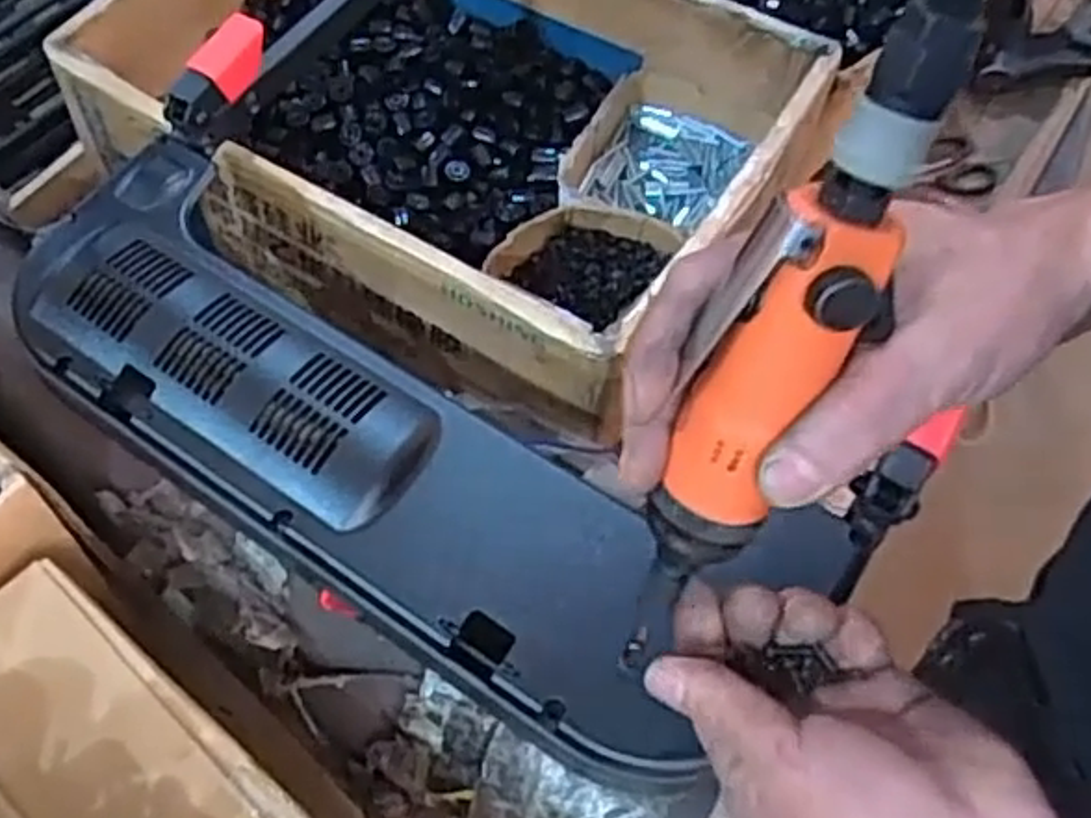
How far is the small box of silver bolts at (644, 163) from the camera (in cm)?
89.8
